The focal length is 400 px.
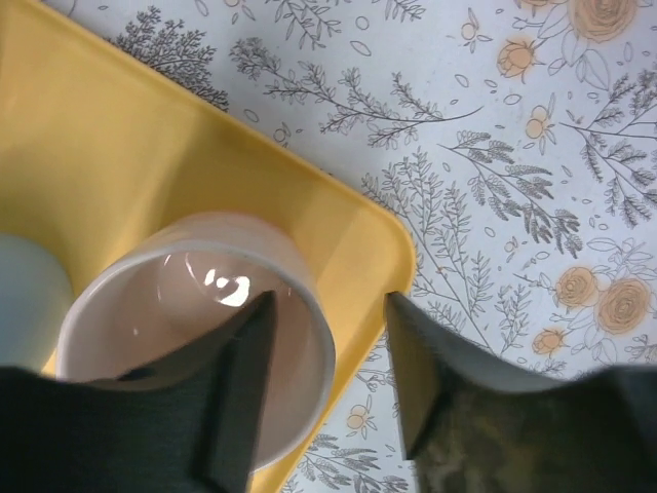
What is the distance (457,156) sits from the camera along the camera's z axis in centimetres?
21.7

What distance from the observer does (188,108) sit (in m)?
0.189

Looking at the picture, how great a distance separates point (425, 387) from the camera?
7.0 centimetres

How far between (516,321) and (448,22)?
0.580 feet

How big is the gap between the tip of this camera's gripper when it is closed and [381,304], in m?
0.083

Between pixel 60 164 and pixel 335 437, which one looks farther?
pixel 335 437

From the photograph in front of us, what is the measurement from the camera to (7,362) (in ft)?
0.449

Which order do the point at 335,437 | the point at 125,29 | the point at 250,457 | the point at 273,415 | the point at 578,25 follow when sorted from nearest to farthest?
the point at 250,457 → the point at 273,415 → the point at 125,29 → the point at 578,25 → the point at 335,437

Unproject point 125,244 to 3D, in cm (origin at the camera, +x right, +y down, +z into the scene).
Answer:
(-10.4, -0.3, 20.1)

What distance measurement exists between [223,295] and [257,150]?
76mm

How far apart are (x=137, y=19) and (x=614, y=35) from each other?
0.243m

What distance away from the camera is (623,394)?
3.3 cm

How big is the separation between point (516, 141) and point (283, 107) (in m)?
0.128

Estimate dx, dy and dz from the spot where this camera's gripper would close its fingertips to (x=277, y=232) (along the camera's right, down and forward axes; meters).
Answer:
(-0.026, -0.028, 0.050)

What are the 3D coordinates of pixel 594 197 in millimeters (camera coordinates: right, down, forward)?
(156, -32, 237)

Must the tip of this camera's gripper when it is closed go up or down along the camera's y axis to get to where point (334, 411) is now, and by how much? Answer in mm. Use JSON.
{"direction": "down", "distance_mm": 80}

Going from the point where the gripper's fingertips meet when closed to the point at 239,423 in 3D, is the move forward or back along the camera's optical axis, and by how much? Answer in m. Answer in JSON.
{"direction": "back", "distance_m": 0.070}

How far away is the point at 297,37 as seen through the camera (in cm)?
19.1

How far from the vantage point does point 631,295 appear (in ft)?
0.850

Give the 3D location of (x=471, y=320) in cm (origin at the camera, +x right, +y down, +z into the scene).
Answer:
(8.5, 4.3, 24.5)

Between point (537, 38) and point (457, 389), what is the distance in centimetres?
21.7

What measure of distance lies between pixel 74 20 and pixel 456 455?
0.722 feet

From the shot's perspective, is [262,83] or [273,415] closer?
[273,415]

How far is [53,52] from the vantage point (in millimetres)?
175

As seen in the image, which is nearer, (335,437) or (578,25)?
(578,25)

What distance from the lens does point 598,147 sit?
9.02 inches

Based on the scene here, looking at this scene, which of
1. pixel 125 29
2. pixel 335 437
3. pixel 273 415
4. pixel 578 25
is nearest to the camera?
pixel 273 415
